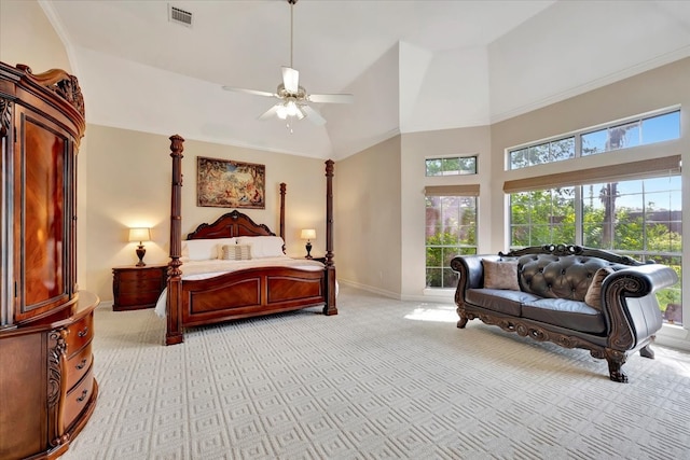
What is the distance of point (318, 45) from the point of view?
421cm

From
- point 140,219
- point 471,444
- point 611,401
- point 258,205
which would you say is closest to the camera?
point 471,444

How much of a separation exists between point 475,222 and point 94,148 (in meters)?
6.58

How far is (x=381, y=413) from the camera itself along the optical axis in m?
1.99

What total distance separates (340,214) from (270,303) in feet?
11.6

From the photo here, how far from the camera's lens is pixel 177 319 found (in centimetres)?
329

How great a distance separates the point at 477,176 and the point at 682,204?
2407mm

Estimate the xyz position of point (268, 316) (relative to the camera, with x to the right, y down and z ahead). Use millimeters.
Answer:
(-1143, 1297, 4324)

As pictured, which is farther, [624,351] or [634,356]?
[634,356]

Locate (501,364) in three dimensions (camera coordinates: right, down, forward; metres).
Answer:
(1.49, 1.28, 2.73)

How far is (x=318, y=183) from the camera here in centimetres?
696

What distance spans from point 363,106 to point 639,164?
3991mm

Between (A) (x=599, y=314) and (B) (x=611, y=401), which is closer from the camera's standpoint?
(B) (x=611, y=401)

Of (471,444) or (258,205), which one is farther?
(258,205)

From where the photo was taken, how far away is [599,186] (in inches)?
146

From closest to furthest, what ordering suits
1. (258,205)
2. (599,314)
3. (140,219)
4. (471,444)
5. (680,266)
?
(471,444), (599,314), (680,266), (140,219), (258,205)

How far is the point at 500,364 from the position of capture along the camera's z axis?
8.94 ft

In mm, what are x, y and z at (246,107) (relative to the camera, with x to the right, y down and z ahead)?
(-1910, -2379, 5566)

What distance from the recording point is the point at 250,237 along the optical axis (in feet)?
18.9

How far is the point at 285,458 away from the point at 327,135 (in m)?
6.12

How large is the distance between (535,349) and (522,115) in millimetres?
3428

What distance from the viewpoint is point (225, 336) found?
3479 mm

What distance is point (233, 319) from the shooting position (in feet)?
12.3
